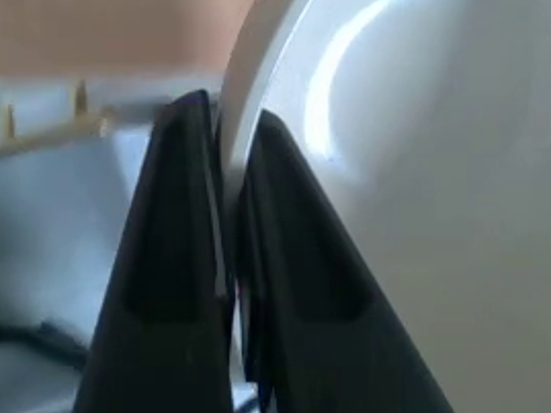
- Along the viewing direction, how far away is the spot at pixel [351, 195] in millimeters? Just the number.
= 174
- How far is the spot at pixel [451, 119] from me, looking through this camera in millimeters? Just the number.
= 182
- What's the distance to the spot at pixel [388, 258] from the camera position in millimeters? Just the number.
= 179
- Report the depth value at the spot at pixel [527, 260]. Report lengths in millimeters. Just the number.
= 189
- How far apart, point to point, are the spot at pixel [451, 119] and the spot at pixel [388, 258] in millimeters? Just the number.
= 40
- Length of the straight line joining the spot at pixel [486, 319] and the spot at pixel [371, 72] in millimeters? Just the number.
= 70
